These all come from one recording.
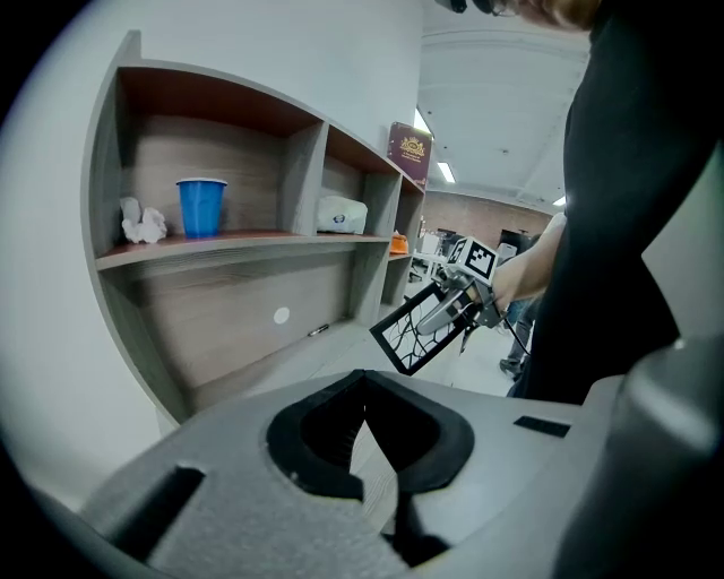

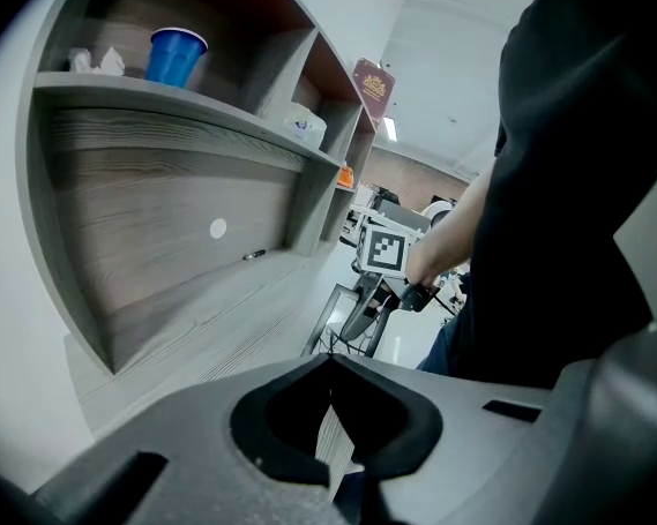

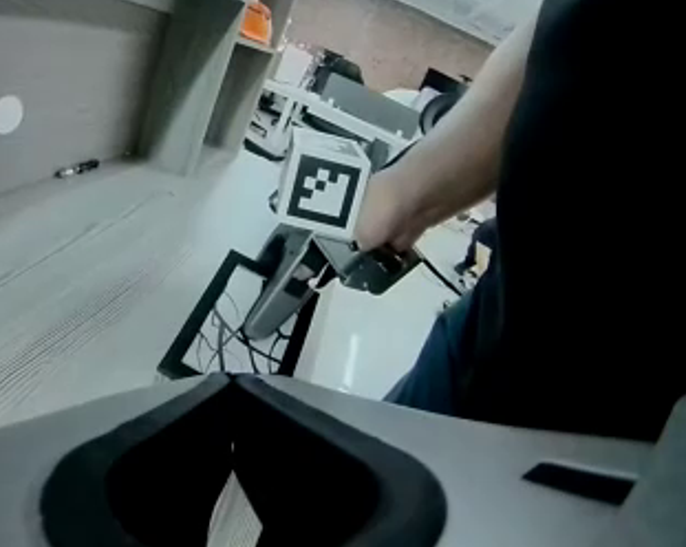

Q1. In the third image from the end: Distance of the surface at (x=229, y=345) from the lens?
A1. It's 1.1 ft away.

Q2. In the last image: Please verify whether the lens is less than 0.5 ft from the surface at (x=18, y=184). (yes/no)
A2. No.

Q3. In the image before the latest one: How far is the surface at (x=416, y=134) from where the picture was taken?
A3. The depth is 11.4 ft.

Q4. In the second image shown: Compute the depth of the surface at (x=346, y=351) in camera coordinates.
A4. That's 1.0 ft.

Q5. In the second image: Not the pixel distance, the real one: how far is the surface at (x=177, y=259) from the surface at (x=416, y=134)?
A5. approx 16.8 ft

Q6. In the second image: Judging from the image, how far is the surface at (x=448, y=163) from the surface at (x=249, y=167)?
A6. Straight line: 18.7 ft.

